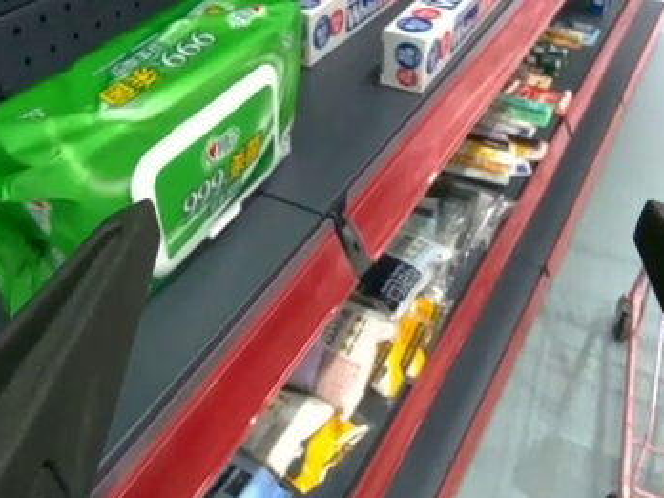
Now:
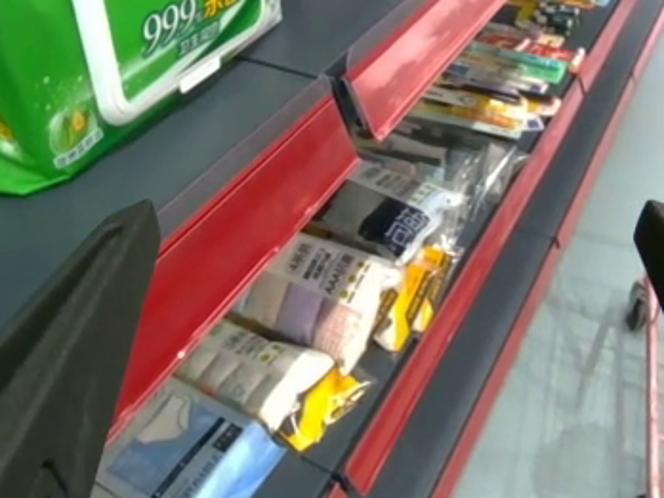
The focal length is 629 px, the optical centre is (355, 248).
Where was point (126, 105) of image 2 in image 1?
[169, 262]
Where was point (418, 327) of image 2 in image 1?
[412, 373]
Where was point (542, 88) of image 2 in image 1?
[530, 132]
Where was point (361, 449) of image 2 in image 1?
[360, 489]
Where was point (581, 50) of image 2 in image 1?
[567, 92]
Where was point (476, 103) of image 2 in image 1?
[467, 150]
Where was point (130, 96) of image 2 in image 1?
[172, 255]
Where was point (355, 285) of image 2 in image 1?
[354, 338]
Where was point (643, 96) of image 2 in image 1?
[632, 119]
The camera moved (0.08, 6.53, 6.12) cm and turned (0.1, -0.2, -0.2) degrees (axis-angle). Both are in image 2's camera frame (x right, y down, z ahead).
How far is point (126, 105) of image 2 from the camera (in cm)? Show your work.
Match in image 1: (169, 262)
Lens distortion: small
With the camera's turn undone = (169, 262) rotated by (-0.1, 0.2, 0.2) degrees = (171, 262)
Parallax in y = 262 - 105 = 157 px
Pixels from centre = 262 - 248 = 14 px
Depth = (focal length * move down - pixels from centre * move ahead) / parallax = (629 * 6.53 - 14 * 6.12) / 157 = (4107.37 - 85.68) / 157 = 4021.69 / 157 = 25.6 cm
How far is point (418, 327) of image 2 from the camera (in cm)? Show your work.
Match in image 1: (412, 373)
Lens distortion: small
With the camera's turn undone = (412, 373) rotated by (-0.1, 0.2, 0.2) degrees = (414, 374)
Parallax in y = 374 - 327 = 47 px
Pixels from centre = 374 - 248 = 126 px
Depth = (focal length * move down - pixels from centre * move ahead) / parallax = (629 * 6.53 - 126 * 6.12) / 47 = (4107.37 - 771.12) / 47 = 3336.25 / 47 = 71.0 cm
